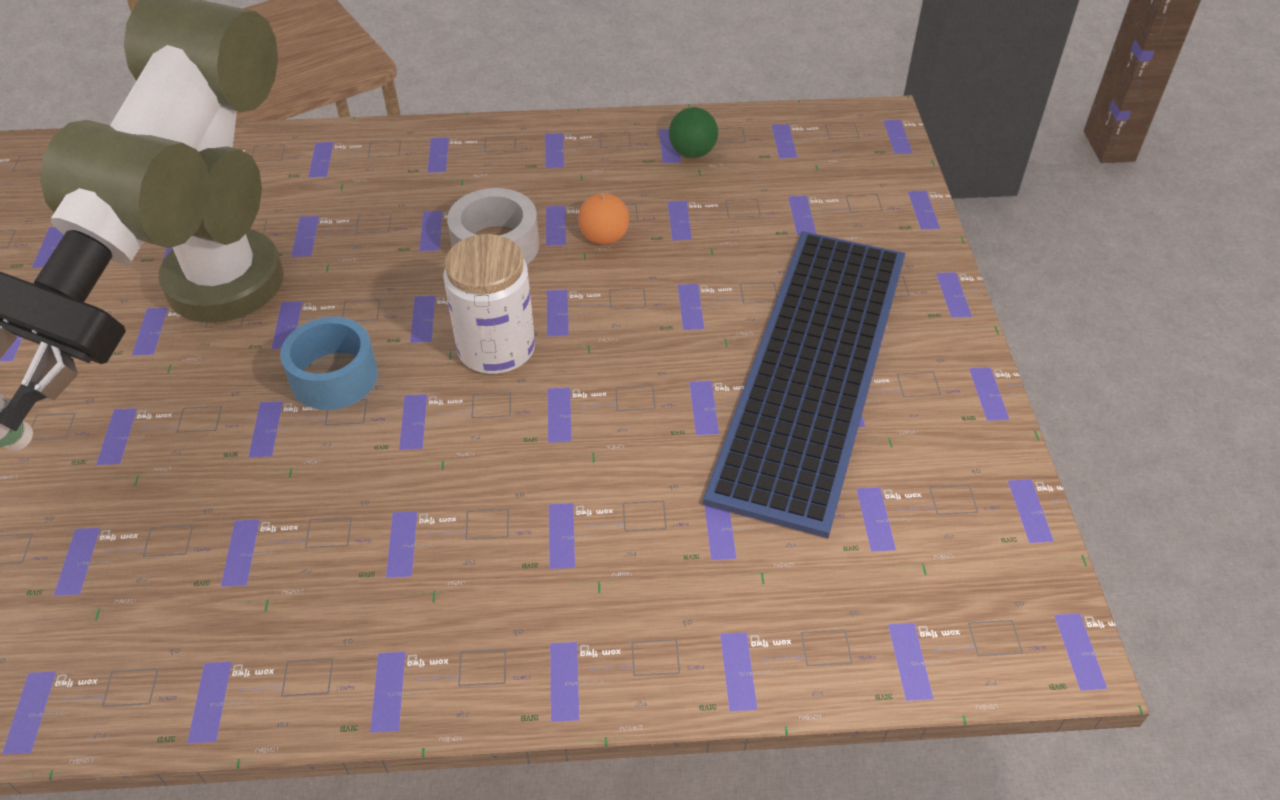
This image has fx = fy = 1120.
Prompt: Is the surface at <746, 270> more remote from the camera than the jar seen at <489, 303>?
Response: Yes.

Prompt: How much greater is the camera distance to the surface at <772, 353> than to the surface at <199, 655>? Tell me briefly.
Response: The surface at <772, 353> is 0.22 metres farther back.

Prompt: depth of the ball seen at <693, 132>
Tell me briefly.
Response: 1.46 metres from the camera.

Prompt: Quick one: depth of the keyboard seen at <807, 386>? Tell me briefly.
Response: About 1.22 metres.

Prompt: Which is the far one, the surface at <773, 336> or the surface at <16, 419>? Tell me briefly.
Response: Farther: the surface at <773, 336>

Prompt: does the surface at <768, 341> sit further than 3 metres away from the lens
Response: No.

